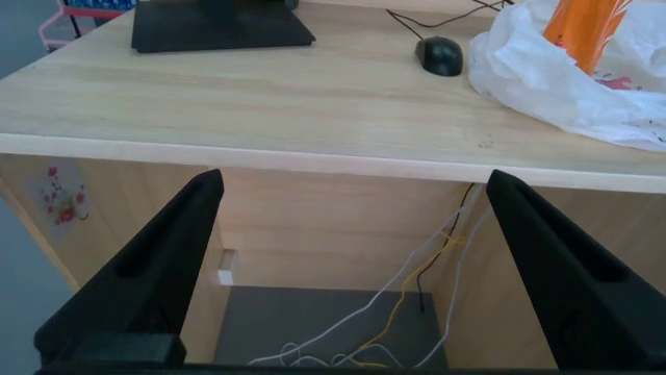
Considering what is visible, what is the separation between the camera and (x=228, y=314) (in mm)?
1115

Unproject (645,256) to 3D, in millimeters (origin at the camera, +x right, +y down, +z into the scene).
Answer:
(439, 88, 466)

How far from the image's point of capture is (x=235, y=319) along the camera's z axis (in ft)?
3.633

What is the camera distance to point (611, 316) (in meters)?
0.072

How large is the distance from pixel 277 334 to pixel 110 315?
3.642 feet

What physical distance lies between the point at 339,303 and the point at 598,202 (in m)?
0.824

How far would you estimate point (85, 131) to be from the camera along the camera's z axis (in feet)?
0.859

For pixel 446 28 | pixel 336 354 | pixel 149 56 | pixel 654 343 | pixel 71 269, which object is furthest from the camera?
pixel 336 354

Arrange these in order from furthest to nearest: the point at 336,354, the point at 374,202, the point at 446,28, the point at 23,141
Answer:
the point at 336,354 → the point at 374,202 → the point at 446,28 → the point at 23,141

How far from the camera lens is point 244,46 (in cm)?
41.6

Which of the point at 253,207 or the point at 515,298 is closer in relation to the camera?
the point at 515,298

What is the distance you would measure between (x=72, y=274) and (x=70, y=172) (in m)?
0.171

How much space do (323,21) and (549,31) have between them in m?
0.302

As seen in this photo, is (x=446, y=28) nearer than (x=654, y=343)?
No

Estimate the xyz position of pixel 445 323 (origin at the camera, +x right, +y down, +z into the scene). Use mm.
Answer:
(366, 419, 1082)

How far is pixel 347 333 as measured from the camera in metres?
1.099

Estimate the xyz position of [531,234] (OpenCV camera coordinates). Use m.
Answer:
(0.062, 0.013, 0.104)

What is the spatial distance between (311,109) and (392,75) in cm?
13.4

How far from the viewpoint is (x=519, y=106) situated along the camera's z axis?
0.336 meters

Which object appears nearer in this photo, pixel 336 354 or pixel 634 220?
pixel 634 220

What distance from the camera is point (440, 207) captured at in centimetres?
93.0

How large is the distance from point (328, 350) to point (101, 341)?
110.4 centimetres

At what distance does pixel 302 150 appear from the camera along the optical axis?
0.265m
